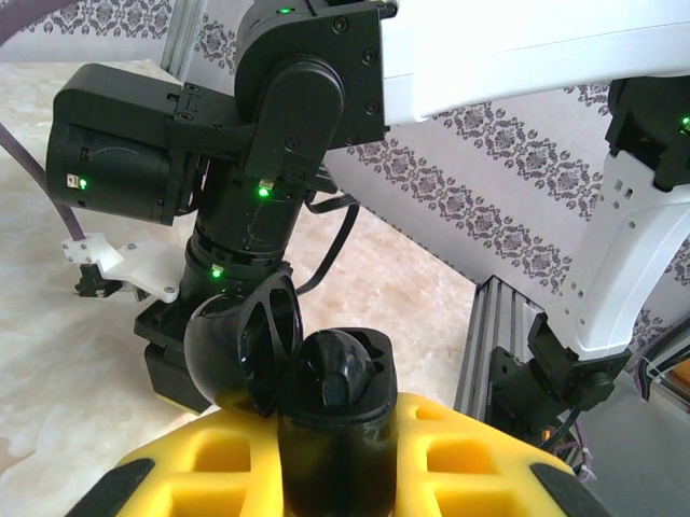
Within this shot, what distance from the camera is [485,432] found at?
7.0cm

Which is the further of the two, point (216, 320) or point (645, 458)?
point (645, 458)

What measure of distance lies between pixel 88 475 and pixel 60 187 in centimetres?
18.1

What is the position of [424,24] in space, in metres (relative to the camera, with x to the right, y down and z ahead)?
(0.037, -0.101, 0.178)

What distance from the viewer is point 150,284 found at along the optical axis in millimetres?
265

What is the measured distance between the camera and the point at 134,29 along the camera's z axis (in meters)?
0.706

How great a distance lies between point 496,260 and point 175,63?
2.323 feet

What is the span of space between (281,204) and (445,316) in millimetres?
423

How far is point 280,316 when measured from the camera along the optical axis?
0.092m

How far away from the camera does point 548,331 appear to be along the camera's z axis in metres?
0.433

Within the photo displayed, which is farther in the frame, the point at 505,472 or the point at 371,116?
the point at 371,116

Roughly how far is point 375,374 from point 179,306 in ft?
0.713

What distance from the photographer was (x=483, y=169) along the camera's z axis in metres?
0.706

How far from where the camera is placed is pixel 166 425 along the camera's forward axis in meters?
0.310

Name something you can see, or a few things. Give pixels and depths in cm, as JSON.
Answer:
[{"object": "black charging case", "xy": [336, 430], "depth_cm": 6.2}]

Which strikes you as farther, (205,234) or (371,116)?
(205,234)

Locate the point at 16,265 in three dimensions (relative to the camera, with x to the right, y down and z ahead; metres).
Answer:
(-0.263, 0.003, 0.343)

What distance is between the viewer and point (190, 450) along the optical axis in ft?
0.213
